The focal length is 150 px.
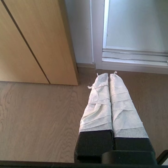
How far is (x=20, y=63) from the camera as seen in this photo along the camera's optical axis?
2.277 ft

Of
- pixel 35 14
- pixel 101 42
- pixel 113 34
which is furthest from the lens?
pixel 113 34

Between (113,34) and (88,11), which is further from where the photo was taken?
(113,34)

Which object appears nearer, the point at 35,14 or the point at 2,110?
the point at 35,14

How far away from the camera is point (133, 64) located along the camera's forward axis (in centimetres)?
83.5

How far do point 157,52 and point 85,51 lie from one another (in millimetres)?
419

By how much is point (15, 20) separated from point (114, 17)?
0.72 m

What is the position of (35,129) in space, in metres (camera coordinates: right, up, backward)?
(-0.237, -0.227, -0.759)

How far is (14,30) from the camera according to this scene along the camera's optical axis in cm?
51.7

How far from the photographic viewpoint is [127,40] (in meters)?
0.90

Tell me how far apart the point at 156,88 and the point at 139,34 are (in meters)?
0.35

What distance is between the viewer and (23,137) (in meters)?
0.74

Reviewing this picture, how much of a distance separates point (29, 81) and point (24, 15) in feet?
1.49

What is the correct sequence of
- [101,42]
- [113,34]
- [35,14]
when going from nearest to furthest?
1. [35,14]
2. [101,42]
3. [113,34]

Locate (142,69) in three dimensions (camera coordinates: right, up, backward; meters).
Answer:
(0.334, 0.086, -0.851)

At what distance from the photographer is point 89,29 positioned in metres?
0.63

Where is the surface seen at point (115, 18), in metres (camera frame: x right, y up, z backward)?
(0.211, 0.440, -1.006)

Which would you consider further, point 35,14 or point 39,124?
point 39,124

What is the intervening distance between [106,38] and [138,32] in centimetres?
23.2

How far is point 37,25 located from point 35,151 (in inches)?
21.62

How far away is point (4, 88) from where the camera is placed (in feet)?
2.90

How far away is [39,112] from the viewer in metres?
0.80

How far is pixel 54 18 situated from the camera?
1.497 ft
